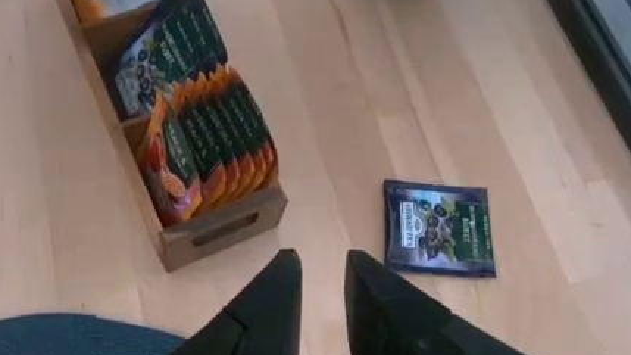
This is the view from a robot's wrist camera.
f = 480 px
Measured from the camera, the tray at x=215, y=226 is 0.259 m away.
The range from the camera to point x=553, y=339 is 0.323 m.
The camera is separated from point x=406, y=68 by 0.390 m.
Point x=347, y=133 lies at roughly 0.358 m from the camera.
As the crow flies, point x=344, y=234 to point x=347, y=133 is 0.078 m.
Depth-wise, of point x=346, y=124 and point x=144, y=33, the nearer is point x=144, y=33.
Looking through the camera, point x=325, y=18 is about 0.396 m away.
